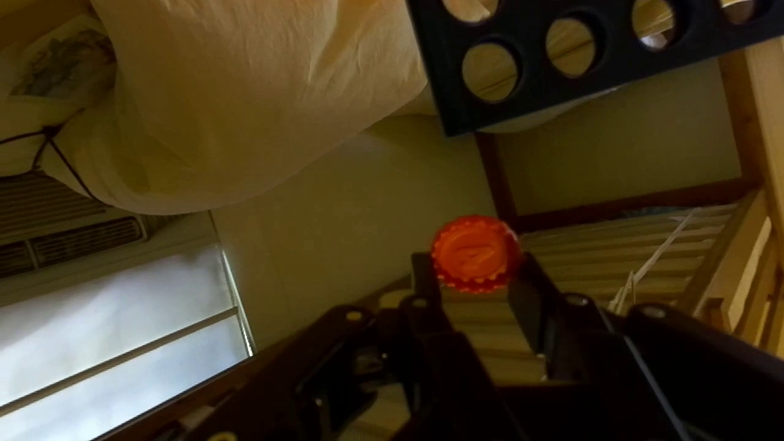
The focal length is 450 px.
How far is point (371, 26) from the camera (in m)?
0.48
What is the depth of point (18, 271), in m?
0.98
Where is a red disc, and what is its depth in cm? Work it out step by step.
Location: (474, 252)
Endpoints: (430, 254), (522, 254)
Size in the image = 522 - 430 = 92 px
True size ≈ 3.1 cm
Distance from the camera = focal length · true size / size in the image = 450 · 3.1 / 92 = 15.2 cm
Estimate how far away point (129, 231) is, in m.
1.13
